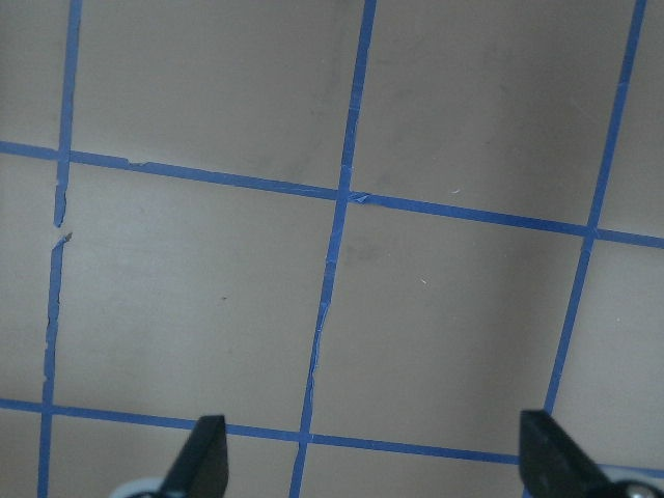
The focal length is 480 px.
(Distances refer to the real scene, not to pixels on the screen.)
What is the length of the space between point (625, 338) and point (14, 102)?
600 mm

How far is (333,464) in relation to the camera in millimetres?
480

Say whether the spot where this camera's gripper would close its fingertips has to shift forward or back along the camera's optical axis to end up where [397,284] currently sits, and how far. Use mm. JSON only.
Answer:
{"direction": "forward", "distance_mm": 291}

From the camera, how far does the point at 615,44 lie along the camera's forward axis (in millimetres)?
424

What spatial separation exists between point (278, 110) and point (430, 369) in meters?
0.28

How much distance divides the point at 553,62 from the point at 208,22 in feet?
0.99

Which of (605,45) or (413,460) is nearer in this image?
(605,45)

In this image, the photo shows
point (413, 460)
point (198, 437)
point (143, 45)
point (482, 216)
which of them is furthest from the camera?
point (413, 460)

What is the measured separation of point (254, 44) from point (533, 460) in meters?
0.38

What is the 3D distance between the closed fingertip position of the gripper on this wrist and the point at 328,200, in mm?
293

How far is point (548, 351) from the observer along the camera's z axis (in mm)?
472

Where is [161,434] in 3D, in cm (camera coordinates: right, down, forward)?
(-16.6, 17.7, 46.3)

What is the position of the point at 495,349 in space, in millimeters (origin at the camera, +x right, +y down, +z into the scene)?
(157, 96, 468)

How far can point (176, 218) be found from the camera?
429 millimetres

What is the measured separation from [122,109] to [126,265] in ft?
0.45

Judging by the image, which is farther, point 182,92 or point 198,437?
point 182,92

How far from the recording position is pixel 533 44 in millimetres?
421

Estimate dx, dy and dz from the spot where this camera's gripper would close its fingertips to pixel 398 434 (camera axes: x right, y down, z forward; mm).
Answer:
(53, 124, 317)

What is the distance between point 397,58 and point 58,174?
31.0 centimetres

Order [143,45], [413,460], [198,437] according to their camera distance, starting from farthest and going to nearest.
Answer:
[413,460]
[143,45]
[198,437]

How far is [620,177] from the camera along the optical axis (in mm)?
446

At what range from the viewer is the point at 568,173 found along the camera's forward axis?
0.44m

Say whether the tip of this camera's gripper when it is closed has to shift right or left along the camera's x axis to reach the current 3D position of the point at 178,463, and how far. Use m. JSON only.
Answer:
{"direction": "left", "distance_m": 0.050}

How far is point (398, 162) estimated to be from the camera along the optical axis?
0.43m

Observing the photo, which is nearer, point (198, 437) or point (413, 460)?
point (198, 437)

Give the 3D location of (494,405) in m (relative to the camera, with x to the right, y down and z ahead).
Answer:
(0.160, 0.154, 0.478)

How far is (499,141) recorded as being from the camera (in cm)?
43.4
